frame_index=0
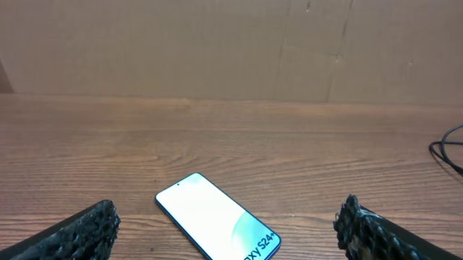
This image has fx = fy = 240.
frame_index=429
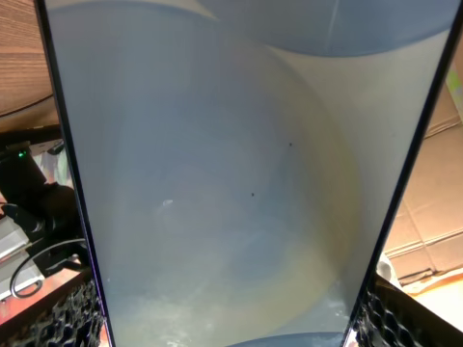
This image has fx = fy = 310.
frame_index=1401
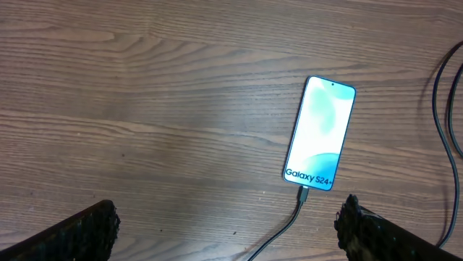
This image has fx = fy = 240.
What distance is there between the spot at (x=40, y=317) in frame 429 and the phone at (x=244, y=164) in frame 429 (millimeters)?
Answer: 53 mm
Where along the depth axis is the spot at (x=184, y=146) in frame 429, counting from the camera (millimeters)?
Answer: 70 mm
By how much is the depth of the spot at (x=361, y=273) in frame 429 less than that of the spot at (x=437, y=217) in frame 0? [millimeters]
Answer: 228 mm
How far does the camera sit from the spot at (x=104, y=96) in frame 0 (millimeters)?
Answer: 601 mm
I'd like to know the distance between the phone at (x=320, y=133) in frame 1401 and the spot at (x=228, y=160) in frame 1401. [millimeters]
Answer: 138 mm
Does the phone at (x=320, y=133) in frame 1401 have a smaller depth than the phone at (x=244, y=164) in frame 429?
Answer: no
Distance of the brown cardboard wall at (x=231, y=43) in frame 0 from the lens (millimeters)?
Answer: 556 mm
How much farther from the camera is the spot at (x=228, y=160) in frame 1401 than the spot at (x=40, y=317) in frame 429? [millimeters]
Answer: 274 mm
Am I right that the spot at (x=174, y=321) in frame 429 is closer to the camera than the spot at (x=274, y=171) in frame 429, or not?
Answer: no
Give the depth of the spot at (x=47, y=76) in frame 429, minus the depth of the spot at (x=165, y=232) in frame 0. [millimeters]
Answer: 90 mm
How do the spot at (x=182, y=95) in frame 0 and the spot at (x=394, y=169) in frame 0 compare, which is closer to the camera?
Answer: the spot at (x=394, y=169) in frame 0
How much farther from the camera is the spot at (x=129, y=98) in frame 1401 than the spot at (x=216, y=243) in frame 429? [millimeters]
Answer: 249 mm
